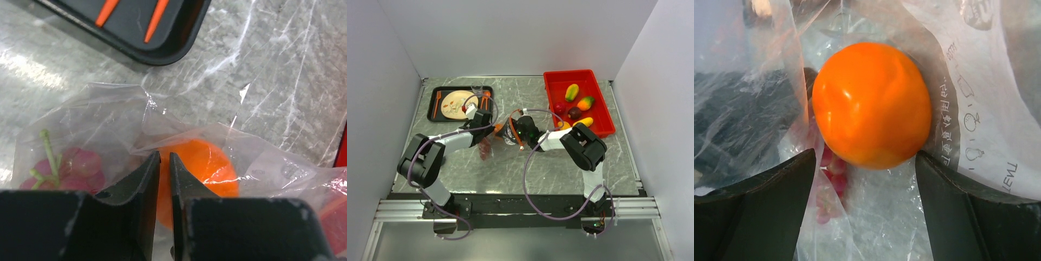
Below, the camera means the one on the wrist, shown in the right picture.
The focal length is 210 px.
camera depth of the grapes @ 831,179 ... 0.221 meters
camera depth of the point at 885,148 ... 0.121 meters
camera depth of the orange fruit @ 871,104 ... 0.114 meters
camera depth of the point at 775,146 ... 0.146 meters
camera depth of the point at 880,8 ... 0.162 meters
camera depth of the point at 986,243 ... 0.061 meters
